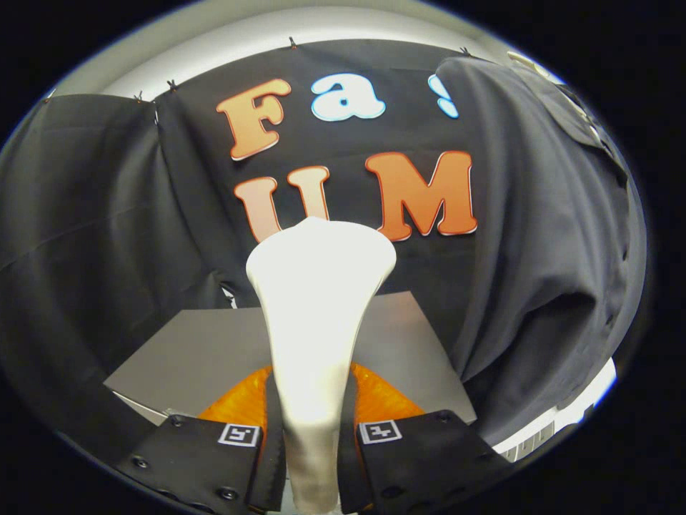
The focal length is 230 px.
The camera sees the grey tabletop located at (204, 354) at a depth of 0.32 metres.
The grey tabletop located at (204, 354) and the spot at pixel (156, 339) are 0.16 metres apart.
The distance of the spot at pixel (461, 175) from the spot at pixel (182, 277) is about 1.14 metres.
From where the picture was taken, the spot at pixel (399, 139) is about 0.68 metres away.
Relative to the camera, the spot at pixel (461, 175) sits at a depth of 0.69 metres.
